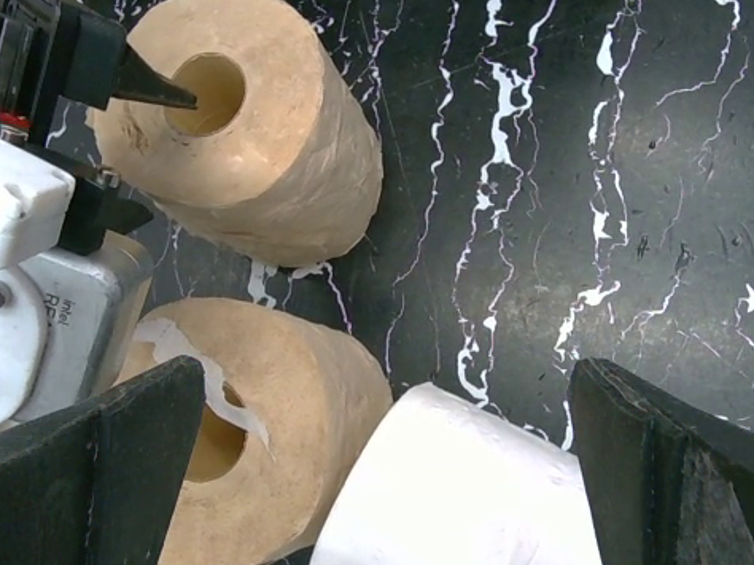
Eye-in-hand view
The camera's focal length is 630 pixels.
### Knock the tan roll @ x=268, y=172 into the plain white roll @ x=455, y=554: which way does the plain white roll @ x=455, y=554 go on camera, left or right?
Right

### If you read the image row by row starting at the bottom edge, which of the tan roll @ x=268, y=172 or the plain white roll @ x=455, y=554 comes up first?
The plain white roll

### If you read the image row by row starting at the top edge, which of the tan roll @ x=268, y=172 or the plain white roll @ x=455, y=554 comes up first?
The tan roll

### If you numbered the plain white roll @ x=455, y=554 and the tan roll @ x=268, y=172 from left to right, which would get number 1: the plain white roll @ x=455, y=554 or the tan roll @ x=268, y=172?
The tan roll

